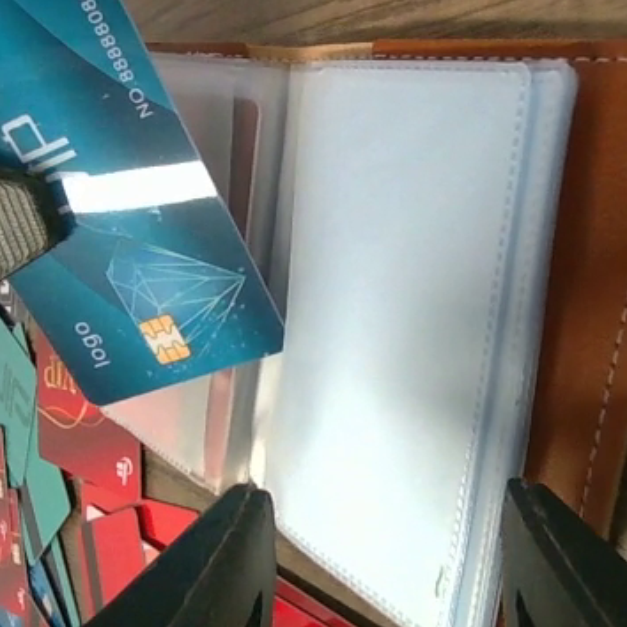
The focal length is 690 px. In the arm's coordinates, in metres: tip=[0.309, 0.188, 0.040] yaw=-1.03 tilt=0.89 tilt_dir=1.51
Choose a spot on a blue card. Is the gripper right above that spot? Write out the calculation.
Blue card: pixel (34, 80)
Spot straight below the gripper: (469, 498)
Offset right in the image ~ -0.070 m
Offset up in the image ~ 0.072 m
Image right, in the arm's axes = (cos(yaw), sin(yaw)) = (cos(-1.03), sin(-1.03)) = (0.515, -0.857)
Image up, in the arm's axes = (-sin(yaw), cos(yaw)) = (0.857, 0.515)
Move = offset right * image right + offset up * image up = -0.070 * (0.515, -0.857) + 0.072 * (0.857, 0.515) = (0.026, 0.097) m
Target = tip + move = (0.309, 0.188) + (0.026, 0.097) = (0.335, 0.285) m
Distance to move = sqrt(0.026**2 + 0.097**2) = 0.100 m
Lined up (within 0.02 m)? 0.100 >= 0.02, so no
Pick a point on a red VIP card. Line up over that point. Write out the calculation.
Red VIP card: pixel (85, 443)
Spot straight below the gripper: (469, 498)
Offset right in the image ~ -0.172 m
Offset up in the image ~ -0.020 m (measured parallel to the ground, though from here the point appears above the landing spot)
Image right, in the arm's axes = (cos(yaw), sin(yaw)) = (cos(-1.03), sin(-1.03)) = (0.515, -0.857)
Image up, in the arm's axes = (-sin(yaw), cos(yaw)) = (0.857, 0.515)
Move = offset right * image right + offset up * image up = -0.172 * (0.515, -0.857) + (-0.020) * (0.857, 0.515) = (-0.106, 0.137) m
Target = tip + move = (0.309, 0.188) + (-0.106, 0.137) = (0.203, 0.325) m
Distance to move = sqrt((-0.106)**2 + 0.137**2) = 0.173 m
Lined up before the move (within 0.02 m)? 0.173 >= 0.02, so no
